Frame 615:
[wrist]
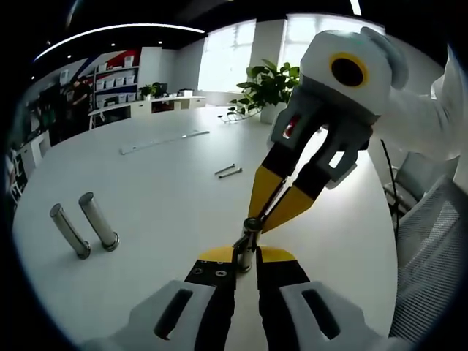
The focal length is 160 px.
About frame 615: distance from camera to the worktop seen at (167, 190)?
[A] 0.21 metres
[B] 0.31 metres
[A] 0.21 metres
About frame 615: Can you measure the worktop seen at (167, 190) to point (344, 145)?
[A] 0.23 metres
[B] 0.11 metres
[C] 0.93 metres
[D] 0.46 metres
[A] 0.23 metres
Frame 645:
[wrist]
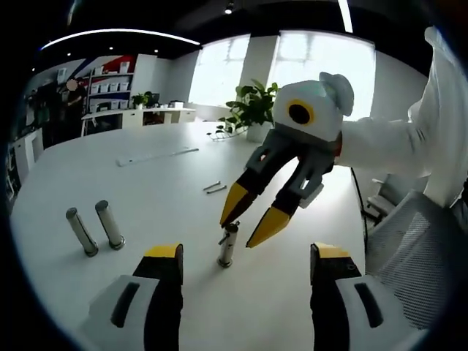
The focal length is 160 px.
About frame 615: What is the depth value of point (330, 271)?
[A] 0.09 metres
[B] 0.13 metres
[B] 0.13 metres
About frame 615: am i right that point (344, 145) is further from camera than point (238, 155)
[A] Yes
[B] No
[B] No
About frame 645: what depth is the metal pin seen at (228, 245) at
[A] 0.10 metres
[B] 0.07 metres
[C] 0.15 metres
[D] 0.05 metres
[C] 0.15 metres
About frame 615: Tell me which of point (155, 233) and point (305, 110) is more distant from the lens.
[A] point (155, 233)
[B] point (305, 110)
[A] point (155, 233)
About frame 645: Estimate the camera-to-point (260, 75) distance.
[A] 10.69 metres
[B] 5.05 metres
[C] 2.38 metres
[C] 2.38 metres
